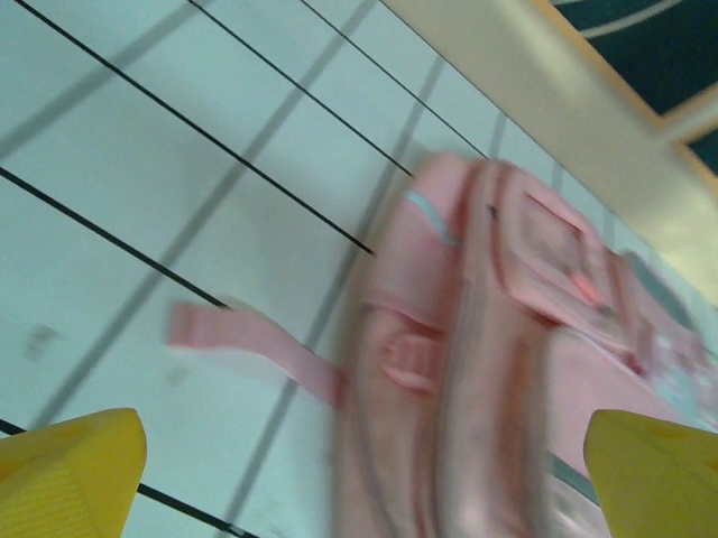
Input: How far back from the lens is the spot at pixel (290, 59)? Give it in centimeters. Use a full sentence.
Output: Relative to the camera, the spot at pixel (290, 59) sits at a depth of 37.3 cm.
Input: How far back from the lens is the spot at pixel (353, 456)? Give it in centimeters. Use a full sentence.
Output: Relative to the camera, the spot at pixel (353, 456) sits at a depth of 24.1 cm.
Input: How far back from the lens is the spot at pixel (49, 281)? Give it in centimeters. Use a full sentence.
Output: Relative to the camera, the spot at pixel (49, 281) sits at a depth of 22.1 cm.
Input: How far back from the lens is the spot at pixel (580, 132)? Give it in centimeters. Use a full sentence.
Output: Relative to the camera, the spot at pixel (580, 132) sits at a depth of 52.0 cm.
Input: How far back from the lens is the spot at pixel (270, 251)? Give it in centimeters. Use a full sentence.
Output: Relative to the camera, the spot at pixel (270, 251) sits at a depth of 29.4 cm.
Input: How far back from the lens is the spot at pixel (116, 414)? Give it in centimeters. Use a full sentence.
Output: Relative to the camera, the spot at pixel (116, 414) sits at a depth of 8.6 cm.
